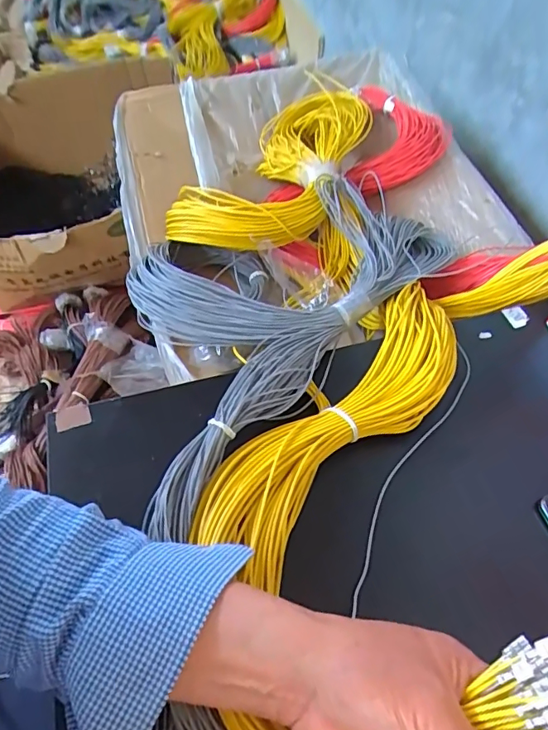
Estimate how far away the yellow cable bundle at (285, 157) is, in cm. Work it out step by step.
Opposite edges: (176, 242), (360, 97)
Real size ≈ 30.7 cm
Apparent size = √((360 − 176)² + (242 − 97)²) = 234 px
Focal length ≈ 500 px
Distance from the camera = focal length × real size ÷ apparent size = 500 × 30.7 ÷ 234 = 65.6 cm
